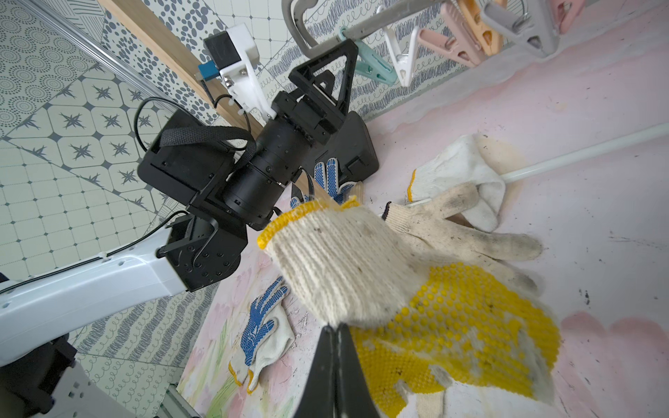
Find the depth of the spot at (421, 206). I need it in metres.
around 0.365 m
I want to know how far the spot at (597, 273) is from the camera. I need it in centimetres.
around 22.9 cm
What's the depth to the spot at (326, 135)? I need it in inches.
around 9.4 in
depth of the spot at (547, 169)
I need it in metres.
around 0.295 m
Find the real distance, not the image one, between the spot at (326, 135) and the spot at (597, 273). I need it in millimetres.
around 296 mm
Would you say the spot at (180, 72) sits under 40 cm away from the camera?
yes
